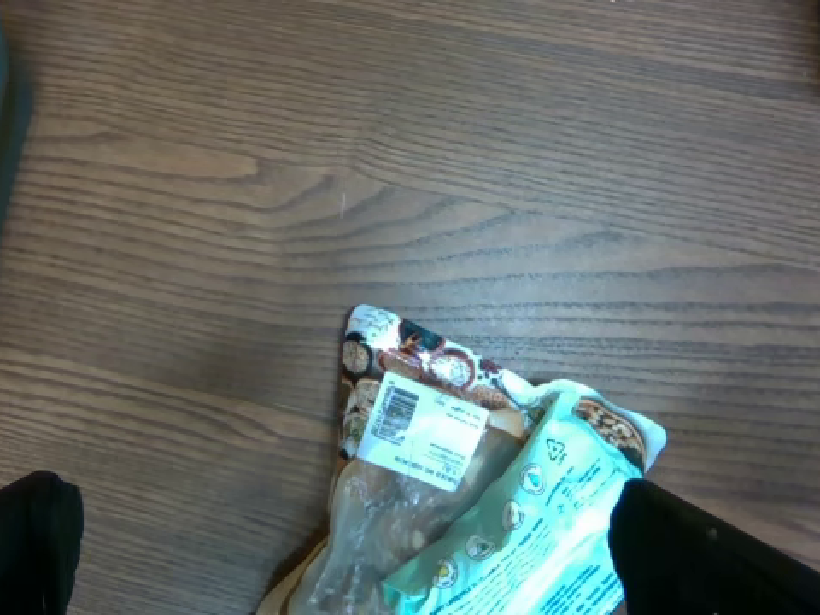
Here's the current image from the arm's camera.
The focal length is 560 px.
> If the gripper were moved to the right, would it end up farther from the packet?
nope
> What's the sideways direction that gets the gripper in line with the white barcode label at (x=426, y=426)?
right
